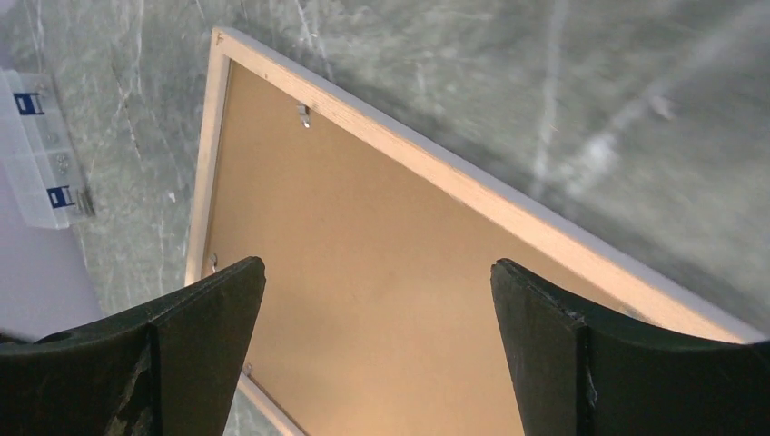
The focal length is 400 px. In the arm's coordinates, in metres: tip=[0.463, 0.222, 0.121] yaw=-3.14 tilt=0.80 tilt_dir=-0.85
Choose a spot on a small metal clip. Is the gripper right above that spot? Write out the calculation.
Small metal clip: at (303, 109)
Going straight down, the gripper lands at: (478, 208)
Gap right in the picture ≈ -0.140 m
Gap up in the picture ≈ 0.052 m
Picture right, in the arm's axes = (cos(yaw), sin(yaw)) = (cos(-3.14), sin(-3.14)) = (-1.000, -0.002)
Picture up, in the arm's axes = (-sin(yaw), cos(yaw)) = (0.002, -1.000)
Move = gap right × picture right + gap up × picture up = -0.140 × (-1.000, -0.002) + 0.052 × (0.002, -1.000) = (0.140, -0.052) m
Target = tip + move = (0.463, 0.222) + (0.140, -0.052) = (0.603, 0.170) m
Length of the move = √(0.140² + (-0.052)²) = 0.149 m
Lined up (within 0.02 m)? 0.149 ≥ 0.02, so no
